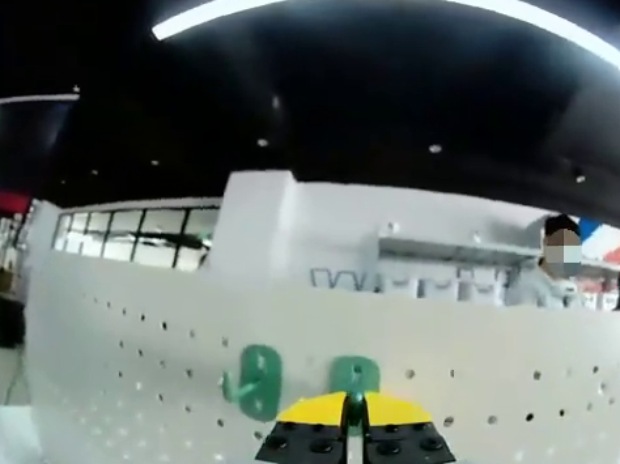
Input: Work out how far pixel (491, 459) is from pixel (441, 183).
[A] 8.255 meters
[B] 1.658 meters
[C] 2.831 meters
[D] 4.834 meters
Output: C
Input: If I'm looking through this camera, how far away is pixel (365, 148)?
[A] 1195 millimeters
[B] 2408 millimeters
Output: B
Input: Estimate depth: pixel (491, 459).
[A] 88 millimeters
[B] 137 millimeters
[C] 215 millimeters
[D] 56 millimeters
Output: A
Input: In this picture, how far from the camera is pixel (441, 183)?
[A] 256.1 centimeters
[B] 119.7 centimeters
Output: A
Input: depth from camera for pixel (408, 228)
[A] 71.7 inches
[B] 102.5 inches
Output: B
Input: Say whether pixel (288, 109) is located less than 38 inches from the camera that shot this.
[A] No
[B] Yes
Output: A
